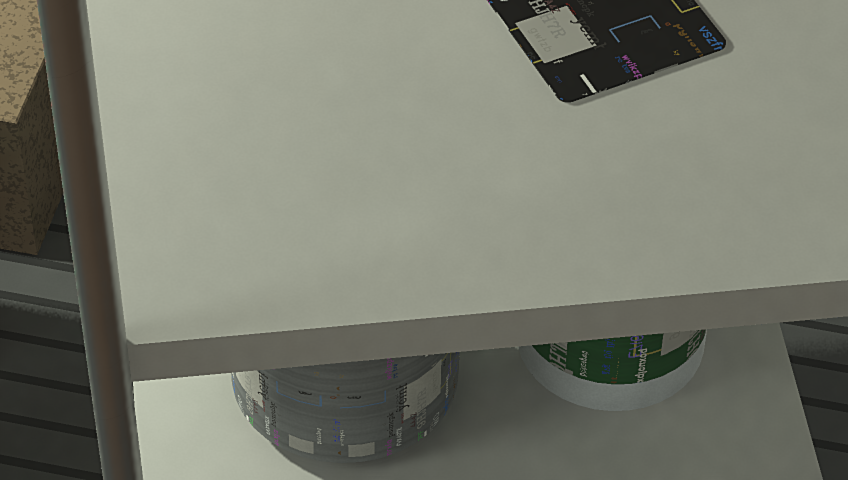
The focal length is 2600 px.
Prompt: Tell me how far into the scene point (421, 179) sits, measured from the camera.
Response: 70.6 centimeters

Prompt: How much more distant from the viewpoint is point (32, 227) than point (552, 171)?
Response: 49.3 centimeters

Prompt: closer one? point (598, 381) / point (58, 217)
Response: point (598, 381)

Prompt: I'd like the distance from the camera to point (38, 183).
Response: 119.8 centimeters

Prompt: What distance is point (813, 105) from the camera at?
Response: 72.6 centimeters

